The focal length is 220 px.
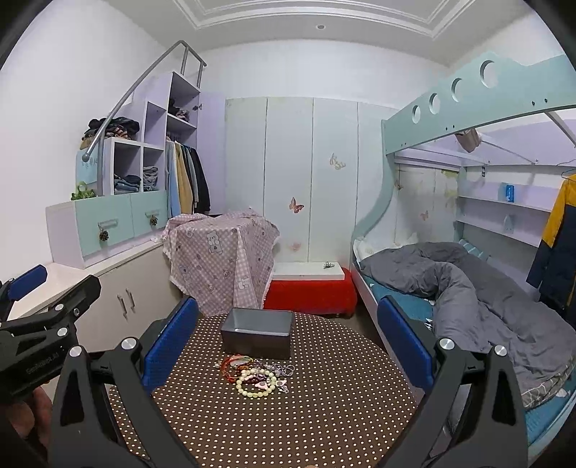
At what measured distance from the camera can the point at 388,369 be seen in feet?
1.152

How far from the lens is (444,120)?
0.786 m

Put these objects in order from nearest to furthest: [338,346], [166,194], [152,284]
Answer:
1. [338,346]
2. [152,284]
3. [166,194]

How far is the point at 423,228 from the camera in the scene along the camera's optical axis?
71.07 inches

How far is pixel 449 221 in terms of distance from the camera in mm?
1767

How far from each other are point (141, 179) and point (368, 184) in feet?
5.571

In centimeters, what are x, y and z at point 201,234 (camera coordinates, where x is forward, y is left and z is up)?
(118.9, 48.0, 0.5)

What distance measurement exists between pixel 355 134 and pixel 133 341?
197.1 cm

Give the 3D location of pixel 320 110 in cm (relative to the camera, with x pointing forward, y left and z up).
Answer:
(167.2, -28.2, 106.5)

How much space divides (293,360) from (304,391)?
0.294 ft

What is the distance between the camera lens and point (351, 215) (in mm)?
1845

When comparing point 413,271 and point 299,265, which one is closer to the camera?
point 413,271

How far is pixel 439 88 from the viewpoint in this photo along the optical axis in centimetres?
74.7

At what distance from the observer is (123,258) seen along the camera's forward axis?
0.821m

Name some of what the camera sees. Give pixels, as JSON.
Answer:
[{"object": "grey duvet", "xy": [486, 299]}]

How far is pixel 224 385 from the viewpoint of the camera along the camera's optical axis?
0.329m

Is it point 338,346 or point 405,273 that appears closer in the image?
point 338,346

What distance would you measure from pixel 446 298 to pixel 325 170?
53.44 inches
